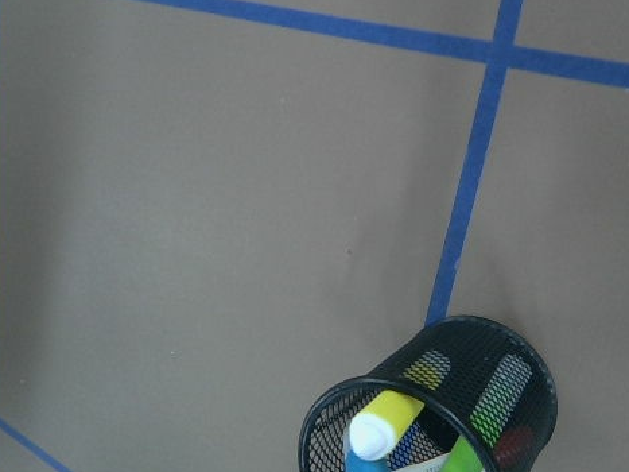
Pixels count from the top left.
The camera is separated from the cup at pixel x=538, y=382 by 28.7 cm.
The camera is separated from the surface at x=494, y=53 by 28.4 cm.
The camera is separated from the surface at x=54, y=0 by 44.5 cm.
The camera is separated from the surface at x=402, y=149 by 31.8 cm.
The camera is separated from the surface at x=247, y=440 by 41.8 cm.
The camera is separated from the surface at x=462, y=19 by 28.9 cm.
